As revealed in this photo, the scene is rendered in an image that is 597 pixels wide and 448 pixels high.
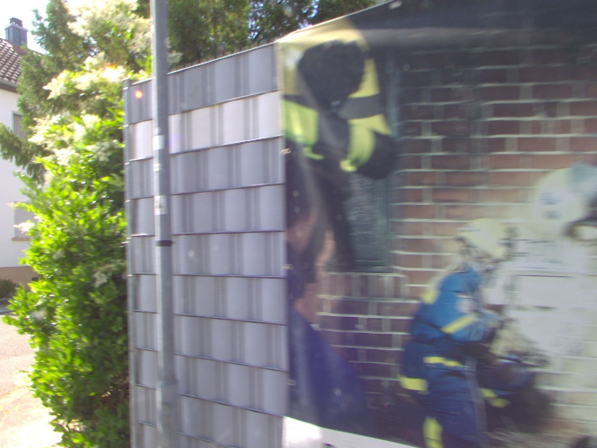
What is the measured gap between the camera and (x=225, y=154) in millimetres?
2140

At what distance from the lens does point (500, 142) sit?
5.24 ft

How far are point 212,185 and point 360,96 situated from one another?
80cm

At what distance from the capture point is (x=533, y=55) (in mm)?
1516

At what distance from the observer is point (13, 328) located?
8.04m

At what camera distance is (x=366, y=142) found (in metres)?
1.72

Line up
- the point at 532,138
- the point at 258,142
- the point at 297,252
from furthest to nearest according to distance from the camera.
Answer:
the point at 258,142 → the point at 297,252 → the point at 532,138

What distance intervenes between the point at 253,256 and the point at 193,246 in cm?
37

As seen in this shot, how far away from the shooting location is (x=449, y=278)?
61.9 inches

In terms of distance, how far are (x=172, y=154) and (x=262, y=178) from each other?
503 millimetres

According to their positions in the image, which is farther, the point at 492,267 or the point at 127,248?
the point at 127,248

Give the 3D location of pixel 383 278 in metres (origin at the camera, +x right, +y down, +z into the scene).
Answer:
(0.31, 0.19, 1.64)

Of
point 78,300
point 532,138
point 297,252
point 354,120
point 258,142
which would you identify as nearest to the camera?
point 532,138

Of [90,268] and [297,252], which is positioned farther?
[90,268]

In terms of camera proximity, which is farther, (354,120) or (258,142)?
(258,142)

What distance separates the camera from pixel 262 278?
198 cm

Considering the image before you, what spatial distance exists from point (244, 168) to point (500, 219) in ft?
3.60

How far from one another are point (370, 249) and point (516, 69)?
0.76 metres

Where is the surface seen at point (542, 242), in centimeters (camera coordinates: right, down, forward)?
(77, 6, 146)

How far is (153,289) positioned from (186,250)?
306 millimetres

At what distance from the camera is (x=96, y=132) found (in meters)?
3.01

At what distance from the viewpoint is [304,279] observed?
1.85 m

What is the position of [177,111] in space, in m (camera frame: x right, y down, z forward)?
(-0.63, -0.55, 2.25)
